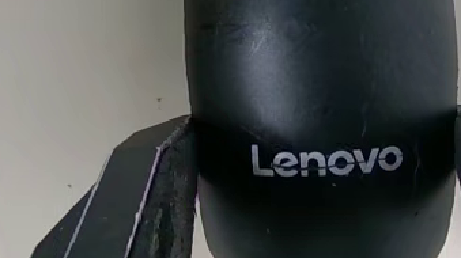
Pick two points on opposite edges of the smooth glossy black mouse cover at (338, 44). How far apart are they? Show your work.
True size ≈ 5.0 cm
Endpoints: (186, 44), (454, 44)
Size in pixels = 454 - 186 = 268 px
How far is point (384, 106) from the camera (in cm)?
9.0
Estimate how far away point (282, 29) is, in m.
0.09
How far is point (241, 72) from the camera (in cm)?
9.2
